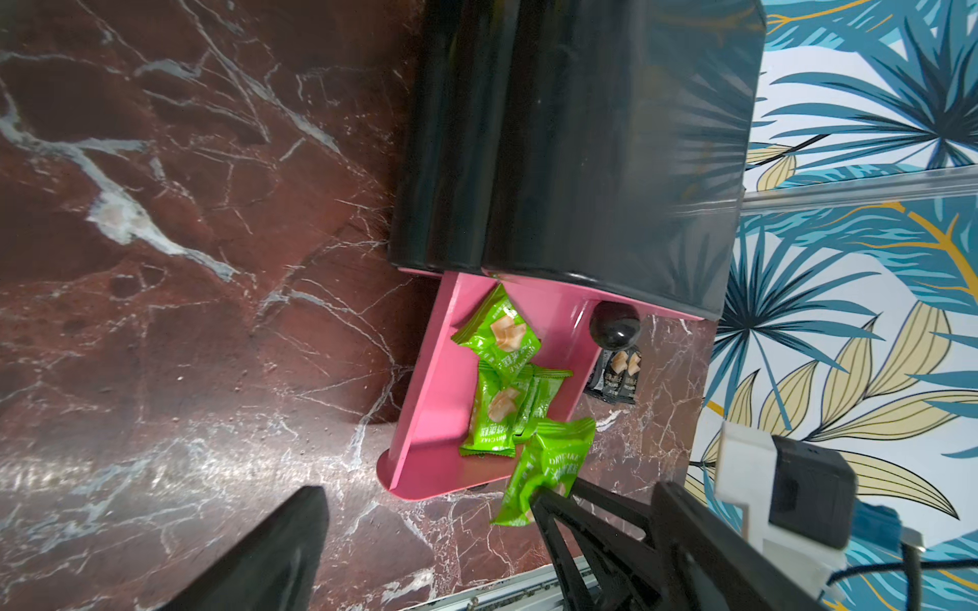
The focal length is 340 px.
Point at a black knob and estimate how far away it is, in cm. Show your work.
Pixel: (616, 325)
Edges: (589, 325), (640, 325)
Size in the image = 640 - 589 = 51 px
Real size ≈ 2.9 cm
Depth = focal length * real size / size in the image = 340 * 2.9 / 51 = 19.3 cm
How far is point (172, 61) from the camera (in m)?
0.188
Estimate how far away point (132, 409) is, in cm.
19.1
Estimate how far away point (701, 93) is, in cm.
18.2
